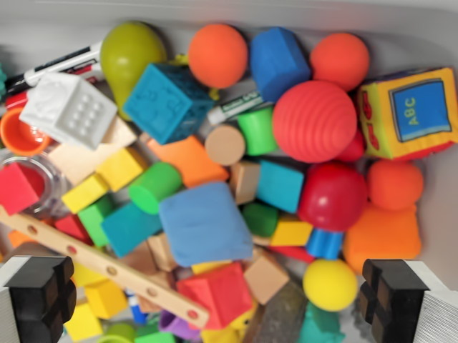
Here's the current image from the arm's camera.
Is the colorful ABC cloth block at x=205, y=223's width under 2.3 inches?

no

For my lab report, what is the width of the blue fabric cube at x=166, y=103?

Around 3 inches across.

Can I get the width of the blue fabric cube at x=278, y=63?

Maybe 2 inches.

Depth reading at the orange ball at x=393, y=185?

It's 16 inches away.

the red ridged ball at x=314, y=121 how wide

I'd say 3 inches.

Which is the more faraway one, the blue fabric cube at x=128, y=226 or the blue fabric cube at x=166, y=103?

The blue fabric cube at x=128, y=226 lies farther out.

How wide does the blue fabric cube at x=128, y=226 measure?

2 inches, roughly.

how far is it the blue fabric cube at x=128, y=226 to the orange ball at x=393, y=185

Approximately 12 inches.

